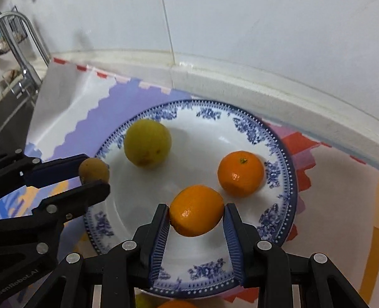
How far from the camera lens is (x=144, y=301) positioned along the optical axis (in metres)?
0.116

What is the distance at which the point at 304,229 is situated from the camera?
14.6cm

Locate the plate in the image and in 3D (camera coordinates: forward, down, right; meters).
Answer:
(283, 161), at (0.176, 0.007, 0.093)

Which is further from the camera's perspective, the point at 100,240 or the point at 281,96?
the point at 281,96

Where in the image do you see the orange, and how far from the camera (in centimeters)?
(197,211), 10.6 centimeters

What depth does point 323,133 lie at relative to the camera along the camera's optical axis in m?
0.181

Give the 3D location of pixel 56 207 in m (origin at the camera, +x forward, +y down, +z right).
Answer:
(0.096, 0.032, -0.083)

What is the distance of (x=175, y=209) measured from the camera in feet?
0.364

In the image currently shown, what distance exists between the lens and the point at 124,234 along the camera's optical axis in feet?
0.531

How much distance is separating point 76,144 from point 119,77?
142 mm

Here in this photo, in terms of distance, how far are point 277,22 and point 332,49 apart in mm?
58

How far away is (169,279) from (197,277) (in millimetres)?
22

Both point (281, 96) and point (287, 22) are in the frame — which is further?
point (281, 96)

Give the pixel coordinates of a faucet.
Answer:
[25, 64]

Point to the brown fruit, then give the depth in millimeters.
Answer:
[93, 171], 133 millimeters

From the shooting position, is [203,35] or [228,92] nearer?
[203,35]

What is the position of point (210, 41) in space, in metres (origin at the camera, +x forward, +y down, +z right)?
(0.195, -0.130, 0.024)

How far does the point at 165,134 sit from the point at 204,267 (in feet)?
0.411

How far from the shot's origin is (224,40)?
0.186 meters

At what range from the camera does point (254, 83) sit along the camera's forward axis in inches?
8.02

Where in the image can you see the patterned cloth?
(350,186)

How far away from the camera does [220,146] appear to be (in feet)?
0.680
